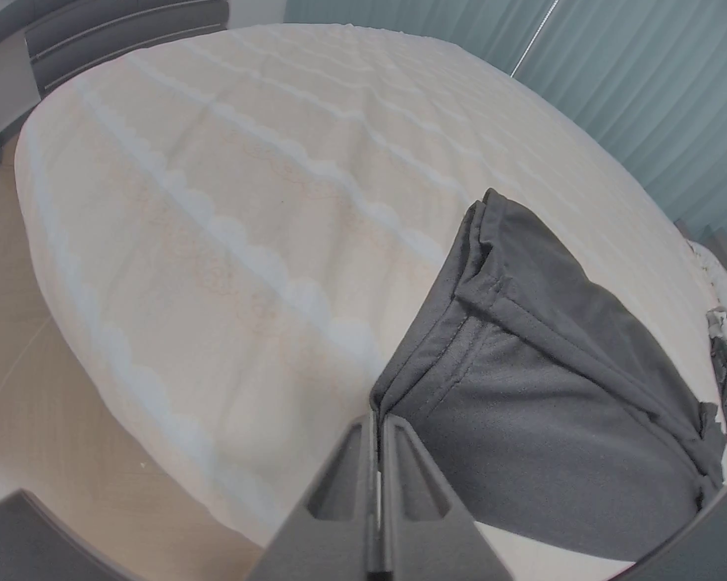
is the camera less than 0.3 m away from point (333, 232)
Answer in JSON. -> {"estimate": true}
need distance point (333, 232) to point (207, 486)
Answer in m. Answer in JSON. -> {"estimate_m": 0.131}
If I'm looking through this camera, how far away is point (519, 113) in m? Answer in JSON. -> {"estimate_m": 0.414}
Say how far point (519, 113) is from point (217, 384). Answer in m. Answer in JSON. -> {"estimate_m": 0.645}
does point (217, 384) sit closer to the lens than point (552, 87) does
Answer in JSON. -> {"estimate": true}
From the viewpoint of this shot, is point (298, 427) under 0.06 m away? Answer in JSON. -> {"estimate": false}
